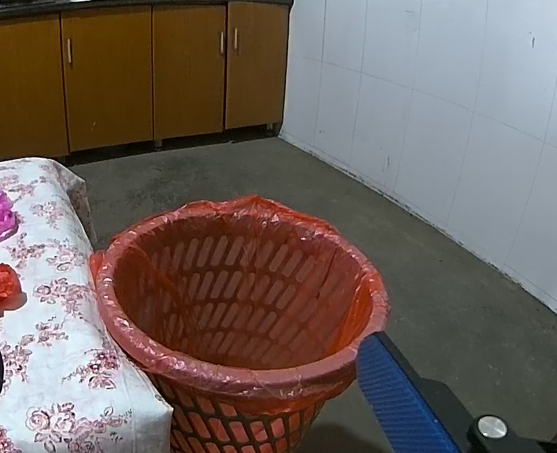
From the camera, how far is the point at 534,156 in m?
1.23

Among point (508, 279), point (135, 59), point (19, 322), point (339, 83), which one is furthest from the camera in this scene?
point (339, 83)

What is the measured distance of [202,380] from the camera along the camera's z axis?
290 millimetres

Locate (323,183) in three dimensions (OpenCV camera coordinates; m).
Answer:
(0.203, -0.189, 1.902)

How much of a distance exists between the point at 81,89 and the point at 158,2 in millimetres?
531

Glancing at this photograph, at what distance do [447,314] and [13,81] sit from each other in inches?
72.19

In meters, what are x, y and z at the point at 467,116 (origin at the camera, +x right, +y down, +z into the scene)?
(0.709, -0.385, 1.417)

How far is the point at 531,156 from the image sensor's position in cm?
123.5

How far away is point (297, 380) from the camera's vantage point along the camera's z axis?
296 millimetres

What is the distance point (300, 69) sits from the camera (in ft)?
6.94

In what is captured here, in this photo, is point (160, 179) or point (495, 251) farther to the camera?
point (160, 179)

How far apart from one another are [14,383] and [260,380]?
180 mm

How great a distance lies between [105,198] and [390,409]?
5.352ft

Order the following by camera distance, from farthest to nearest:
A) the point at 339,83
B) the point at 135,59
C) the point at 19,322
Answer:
the point at 339,83 > the point at 135,59 > the point at 19,322

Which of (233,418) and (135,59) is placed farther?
(135,59)

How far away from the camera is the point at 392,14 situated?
156.4 cm

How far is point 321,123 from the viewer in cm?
209.4

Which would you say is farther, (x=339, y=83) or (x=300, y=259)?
(x=339, y=83)

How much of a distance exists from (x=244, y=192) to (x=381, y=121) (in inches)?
26.42

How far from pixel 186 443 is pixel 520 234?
4.447ft

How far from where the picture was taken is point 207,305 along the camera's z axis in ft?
1.81

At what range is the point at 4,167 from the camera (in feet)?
1.87

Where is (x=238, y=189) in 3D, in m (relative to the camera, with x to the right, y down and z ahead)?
(-0.166, -0.152, 1.755)
